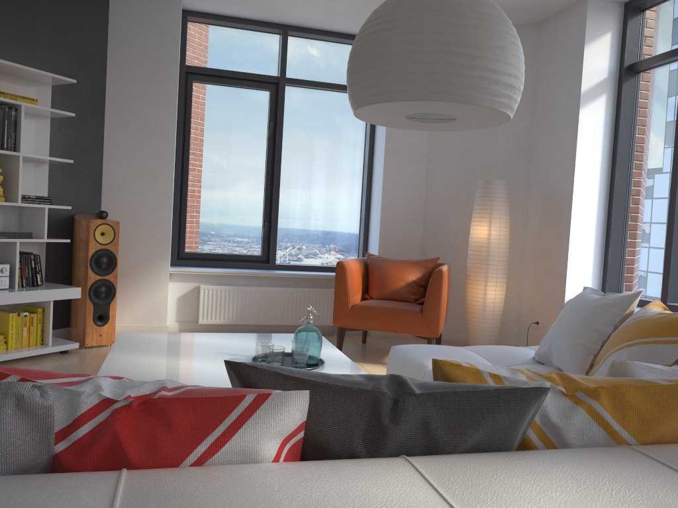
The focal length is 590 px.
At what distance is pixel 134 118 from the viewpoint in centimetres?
509

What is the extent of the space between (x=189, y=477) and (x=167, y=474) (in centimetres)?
3

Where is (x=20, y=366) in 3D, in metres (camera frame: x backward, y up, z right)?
(-3.97, -0.76, -2.15)

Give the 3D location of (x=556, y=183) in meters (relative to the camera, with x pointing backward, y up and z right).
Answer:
(-4.92, 0.59, 1.82)

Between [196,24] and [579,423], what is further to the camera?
[196,24]

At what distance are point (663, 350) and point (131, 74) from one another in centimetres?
455

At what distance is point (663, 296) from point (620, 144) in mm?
1294

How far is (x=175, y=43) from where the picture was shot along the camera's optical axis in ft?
16.9

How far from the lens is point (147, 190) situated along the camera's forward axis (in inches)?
203

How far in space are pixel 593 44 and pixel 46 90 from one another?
4.30 meters

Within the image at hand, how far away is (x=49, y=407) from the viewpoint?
2.67ft

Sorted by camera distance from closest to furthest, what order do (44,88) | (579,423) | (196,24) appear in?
(579,423)
(44,88)
(196,24)

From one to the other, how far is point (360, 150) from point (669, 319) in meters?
4.14

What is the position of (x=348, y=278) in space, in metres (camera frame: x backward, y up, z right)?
(-4.74, -0.20, 0.08)

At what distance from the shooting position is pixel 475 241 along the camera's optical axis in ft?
16.6

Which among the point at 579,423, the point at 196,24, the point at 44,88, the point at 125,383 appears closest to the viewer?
the point at 125,383

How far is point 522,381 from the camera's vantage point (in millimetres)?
1093

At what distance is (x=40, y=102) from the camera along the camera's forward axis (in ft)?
14.7

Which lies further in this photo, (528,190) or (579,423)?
(528,190)

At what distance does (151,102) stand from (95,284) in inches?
65.6

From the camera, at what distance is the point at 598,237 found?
4792 mm

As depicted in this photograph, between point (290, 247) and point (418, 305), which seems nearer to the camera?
point (418, 305)

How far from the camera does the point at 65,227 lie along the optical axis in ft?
15.7
